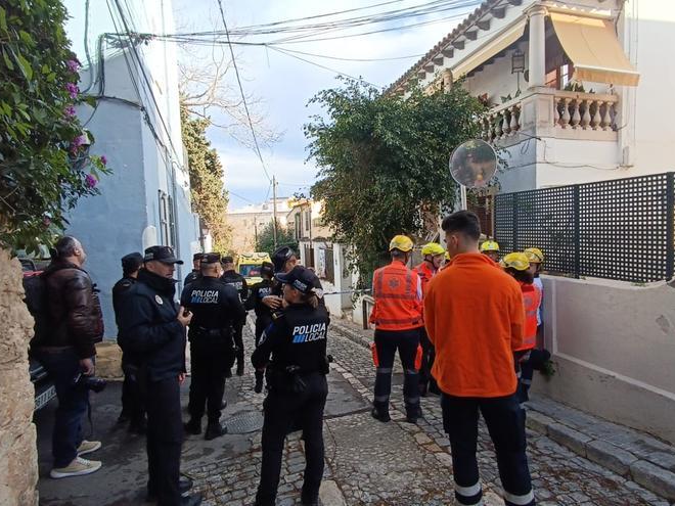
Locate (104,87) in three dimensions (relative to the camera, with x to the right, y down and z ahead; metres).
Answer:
(-3.28, -2.35, 6.79)

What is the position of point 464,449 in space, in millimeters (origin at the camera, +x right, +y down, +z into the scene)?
(813, 1248, 2934)

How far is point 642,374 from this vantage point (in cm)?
425

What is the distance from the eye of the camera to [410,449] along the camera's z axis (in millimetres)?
4226

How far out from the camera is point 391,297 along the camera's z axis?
4.93 m

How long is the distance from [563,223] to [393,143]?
136 inches

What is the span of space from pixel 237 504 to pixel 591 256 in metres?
4.37

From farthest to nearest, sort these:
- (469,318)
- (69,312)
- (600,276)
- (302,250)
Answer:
(302,250) → (600,276) → (69,312) → (469,318)

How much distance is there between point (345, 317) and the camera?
50.9 feet

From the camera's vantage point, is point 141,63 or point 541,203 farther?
point 141,63

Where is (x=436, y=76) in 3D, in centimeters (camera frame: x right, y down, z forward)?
(256, -456, 1193)

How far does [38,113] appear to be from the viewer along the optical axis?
7.82 ft

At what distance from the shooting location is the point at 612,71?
7446mm

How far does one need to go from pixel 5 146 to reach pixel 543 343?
211 inches

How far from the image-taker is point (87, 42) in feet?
21.6

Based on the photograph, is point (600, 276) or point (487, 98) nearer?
point (600, 276)

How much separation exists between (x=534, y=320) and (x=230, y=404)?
365 centimetres

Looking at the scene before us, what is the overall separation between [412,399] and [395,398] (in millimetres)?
856

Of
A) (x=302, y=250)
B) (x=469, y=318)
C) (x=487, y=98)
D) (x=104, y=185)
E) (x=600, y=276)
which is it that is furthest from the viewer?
(x=302, y=250)

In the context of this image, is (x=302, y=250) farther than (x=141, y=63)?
Yes

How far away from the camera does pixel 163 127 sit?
997 cm

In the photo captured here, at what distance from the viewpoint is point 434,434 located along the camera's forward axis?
14.8 ft

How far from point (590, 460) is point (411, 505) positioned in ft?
5.85
